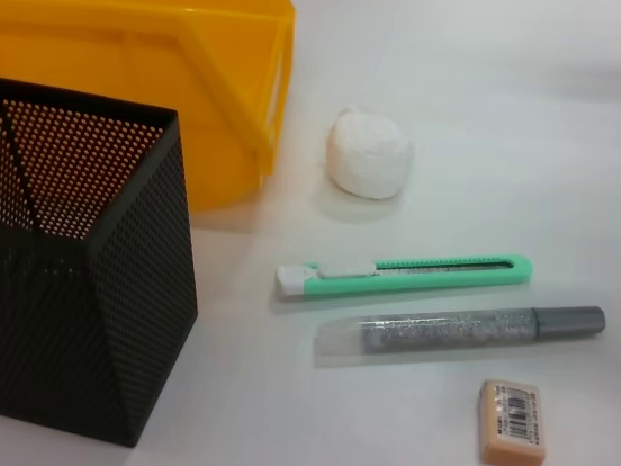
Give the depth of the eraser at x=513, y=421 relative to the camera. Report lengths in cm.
approx. 26.7 centimetres
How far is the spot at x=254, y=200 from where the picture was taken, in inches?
approx. 14.9 inches
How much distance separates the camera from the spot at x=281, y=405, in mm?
approx. 284 millimetres
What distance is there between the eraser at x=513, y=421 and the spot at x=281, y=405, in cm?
approx. 9.2 centimetres
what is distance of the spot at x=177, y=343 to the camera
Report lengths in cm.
approx. 29.0 centimetres
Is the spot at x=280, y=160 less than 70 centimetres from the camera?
yes
